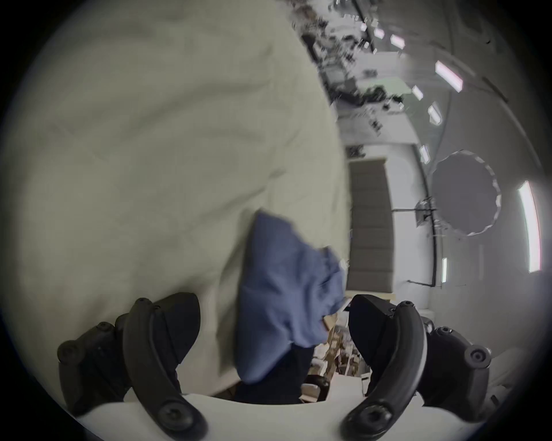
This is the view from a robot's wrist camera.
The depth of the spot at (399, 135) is 199.6 centimetres.
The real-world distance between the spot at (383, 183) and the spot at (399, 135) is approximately 195.6 centimetres.
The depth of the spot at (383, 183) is 107.4 centimetres.
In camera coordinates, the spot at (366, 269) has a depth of 99.7 centimetres.
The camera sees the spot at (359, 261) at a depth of 103.7 centimetres.
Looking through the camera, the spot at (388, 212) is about 101.0 centimetres away.
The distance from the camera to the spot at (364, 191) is 114.1 centimetres.
